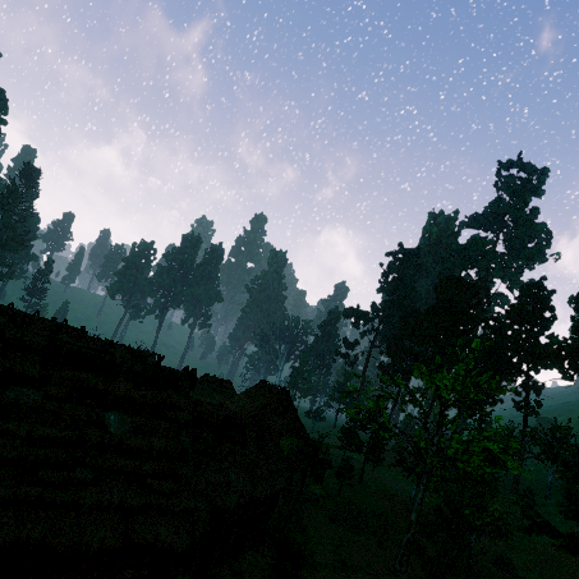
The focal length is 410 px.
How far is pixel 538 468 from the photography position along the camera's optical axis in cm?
6317

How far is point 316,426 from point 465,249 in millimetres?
42932

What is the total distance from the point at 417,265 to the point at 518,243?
768 inches

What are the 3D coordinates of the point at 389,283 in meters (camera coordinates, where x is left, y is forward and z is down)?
(-18.11, 73.38, -0.99)

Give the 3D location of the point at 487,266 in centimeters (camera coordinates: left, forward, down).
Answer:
(-3597, 7293, -404)

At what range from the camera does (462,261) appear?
71.7m

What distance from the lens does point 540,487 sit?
54987 millimetres

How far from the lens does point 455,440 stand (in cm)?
2332

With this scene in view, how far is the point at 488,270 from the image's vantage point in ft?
252

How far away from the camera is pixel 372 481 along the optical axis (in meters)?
43.4

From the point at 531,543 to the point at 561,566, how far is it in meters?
3.22

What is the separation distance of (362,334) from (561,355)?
118ft

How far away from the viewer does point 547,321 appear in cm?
5612

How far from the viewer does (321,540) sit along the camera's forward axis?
2468 centimetres

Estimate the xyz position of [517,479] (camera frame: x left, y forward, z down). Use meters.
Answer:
(-30.02, 50.12, 25.08)

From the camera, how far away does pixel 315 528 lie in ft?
85.4
